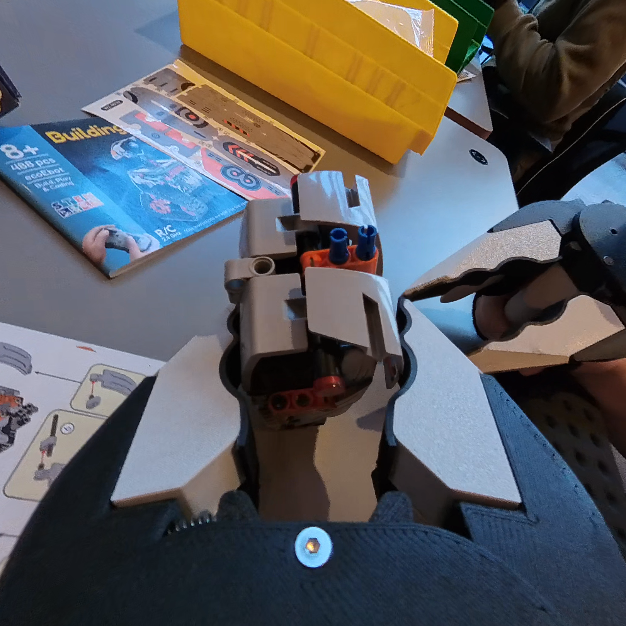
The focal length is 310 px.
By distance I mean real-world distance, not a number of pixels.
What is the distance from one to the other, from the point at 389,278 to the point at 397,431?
8.65 inches

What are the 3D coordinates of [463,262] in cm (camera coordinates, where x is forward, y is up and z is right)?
(16.5, 2.6, 8.0)

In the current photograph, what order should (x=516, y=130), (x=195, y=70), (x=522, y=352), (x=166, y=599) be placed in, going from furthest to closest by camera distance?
(x=516, y=130) > (x=195, y=70) > (x=522, y=352) > (x=166, y=599)

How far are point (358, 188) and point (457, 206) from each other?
345 millimetres

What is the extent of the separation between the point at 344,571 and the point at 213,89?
1.300ft

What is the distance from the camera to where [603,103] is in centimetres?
85.4

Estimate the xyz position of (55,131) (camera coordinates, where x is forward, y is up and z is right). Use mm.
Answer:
(227, 123, -175)

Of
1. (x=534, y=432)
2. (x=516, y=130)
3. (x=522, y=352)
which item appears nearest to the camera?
(x=534, y=432)

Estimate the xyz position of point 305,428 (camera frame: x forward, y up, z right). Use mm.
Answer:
(182, -70, -4)

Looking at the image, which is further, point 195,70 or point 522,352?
point 195,70

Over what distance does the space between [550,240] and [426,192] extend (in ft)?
0.746

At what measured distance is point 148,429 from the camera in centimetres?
7.4

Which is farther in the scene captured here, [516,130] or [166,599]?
[516,130]

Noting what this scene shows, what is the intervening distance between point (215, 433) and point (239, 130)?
309 millimetres

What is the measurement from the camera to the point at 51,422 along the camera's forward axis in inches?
5.64

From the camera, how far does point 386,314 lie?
8.2 cm

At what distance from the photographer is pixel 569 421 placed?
232 millimetres

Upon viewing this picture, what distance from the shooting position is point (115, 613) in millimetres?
42

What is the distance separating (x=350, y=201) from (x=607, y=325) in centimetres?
15.7

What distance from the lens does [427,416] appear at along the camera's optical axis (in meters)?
0.075

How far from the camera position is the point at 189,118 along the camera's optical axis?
0.944 feet

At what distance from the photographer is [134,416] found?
0.078 metres
